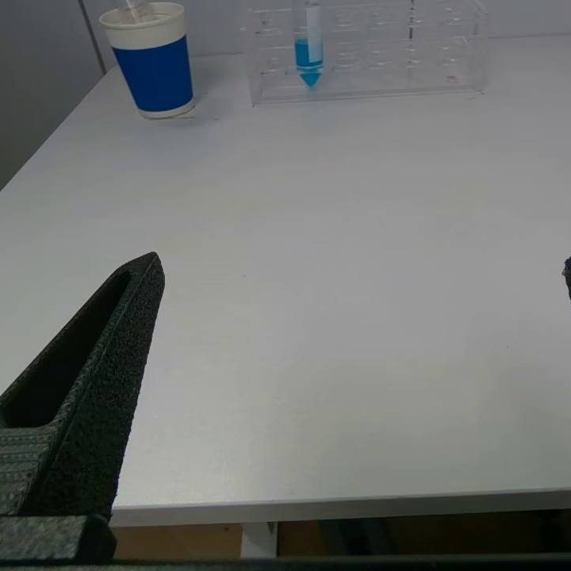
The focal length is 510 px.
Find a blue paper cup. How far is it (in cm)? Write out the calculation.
Location: (147, 42)
Opposite edges: (121, 67), (187, 53)
Size in the image = sqrt((187 - 121)^2 + (67 - 53)^2) = 67 px
Real size ≈ 6.5 cm
Distance = focal length * real size / size in the image = 510 * 6.5 / 67 = 49.5 cm
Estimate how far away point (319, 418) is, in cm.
24.6
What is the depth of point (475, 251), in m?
0.33
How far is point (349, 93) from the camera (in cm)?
53.3
